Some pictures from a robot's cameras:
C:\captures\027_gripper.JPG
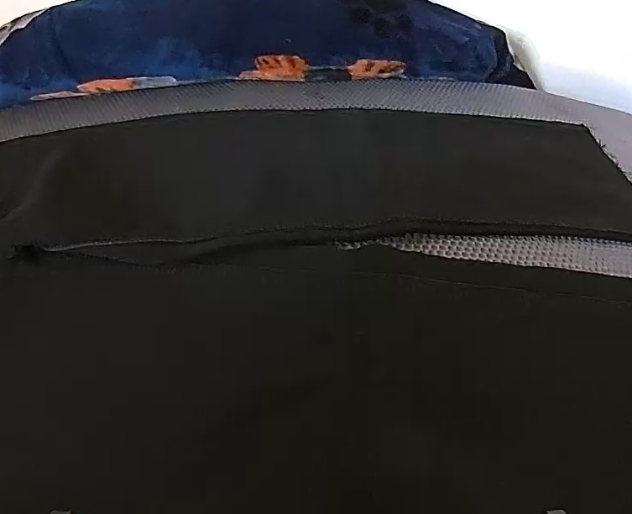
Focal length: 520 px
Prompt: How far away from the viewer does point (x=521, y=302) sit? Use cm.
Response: 29.7 centimetres

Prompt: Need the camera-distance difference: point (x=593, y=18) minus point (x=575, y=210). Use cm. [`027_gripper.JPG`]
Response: 15.8 centimetres

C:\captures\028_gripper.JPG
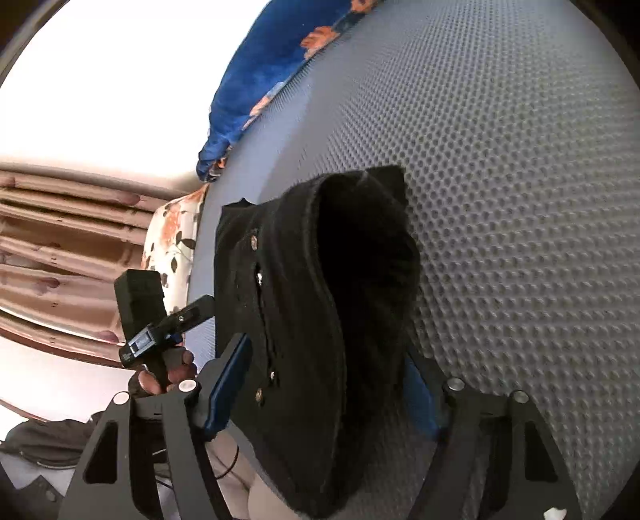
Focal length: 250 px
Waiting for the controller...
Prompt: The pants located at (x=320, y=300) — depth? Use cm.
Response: 7.5 centimetres

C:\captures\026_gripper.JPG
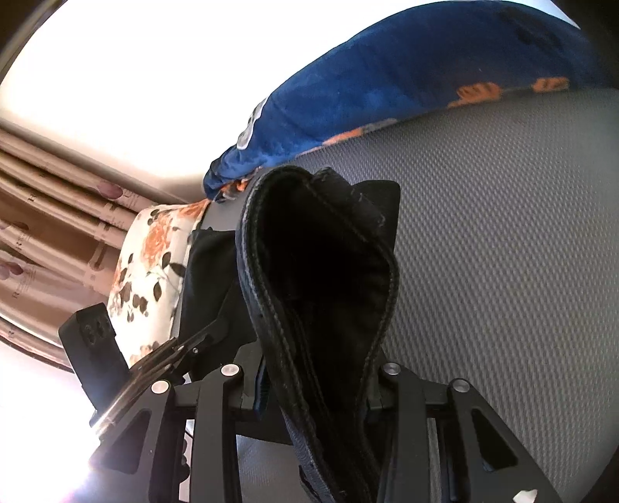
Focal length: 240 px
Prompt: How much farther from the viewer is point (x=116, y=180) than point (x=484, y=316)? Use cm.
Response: 59.9 centimetres

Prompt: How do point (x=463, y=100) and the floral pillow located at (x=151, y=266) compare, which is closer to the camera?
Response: point (x=463, y=100)

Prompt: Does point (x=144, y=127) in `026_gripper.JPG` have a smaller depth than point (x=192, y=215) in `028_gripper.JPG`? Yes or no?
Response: yes

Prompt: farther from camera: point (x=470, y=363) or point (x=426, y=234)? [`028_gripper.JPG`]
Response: point (x=426, y=234)

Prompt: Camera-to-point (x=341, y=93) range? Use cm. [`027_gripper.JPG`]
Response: 51.0 centimetres

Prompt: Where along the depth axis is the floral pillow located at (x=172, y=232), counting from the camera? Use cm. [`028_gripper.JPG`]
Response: 77.9 centimetres

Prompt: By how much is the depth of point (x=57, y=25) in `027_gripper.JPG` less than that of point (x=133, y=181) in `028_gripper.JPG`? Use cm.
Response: 43.7 centimetres

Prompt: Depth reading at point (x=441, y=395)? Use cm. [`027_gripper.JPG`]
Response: 24.9 centimetres

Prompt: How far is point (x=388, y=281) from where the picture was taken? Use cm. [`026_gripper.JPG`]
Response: 8.8 centimetres

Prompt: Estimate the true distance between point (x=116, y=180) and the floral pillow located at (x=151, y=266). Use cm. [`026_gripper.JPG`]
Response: 52.7 centimetres

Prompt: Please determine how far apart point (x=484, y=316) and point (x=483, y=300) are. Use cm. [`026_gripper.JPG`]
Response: 1.2 centimetres

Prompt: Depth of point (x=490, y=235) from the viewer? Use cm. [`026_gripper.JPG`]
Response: 14.6 centimetres

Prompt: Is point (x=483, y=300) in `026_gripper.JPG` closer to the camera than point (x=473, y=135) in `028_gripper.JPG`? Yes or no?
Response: no

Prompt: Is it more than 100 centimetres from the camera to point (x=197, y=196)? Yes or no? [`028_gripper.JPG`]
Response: no

